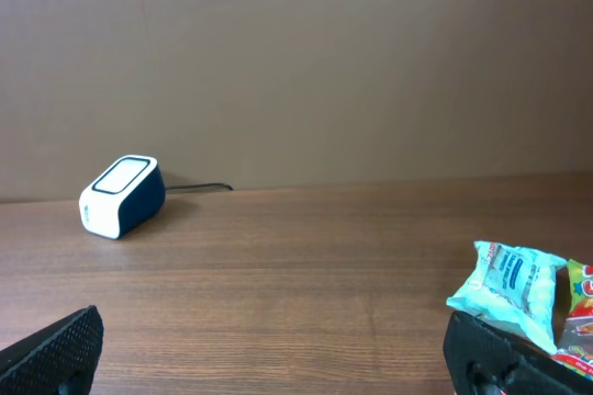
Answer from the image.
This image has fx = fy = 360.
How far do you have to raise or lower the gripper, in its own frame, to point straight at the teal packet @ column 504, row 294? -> The up/down offset of the teal packet @ column 504, row 294 from the tool axis, in the tool frame, is 14 cm down.
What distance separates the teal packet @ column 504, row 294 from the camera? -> Measured from the camera, the teal packet @ column 504, row 294 is 31 cm away.
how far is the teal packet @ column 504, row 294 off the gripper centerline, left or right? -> Seen from the wrist camera, the teal packet @ column 504, row 294 is offset from the fingertips by 20 cm right.
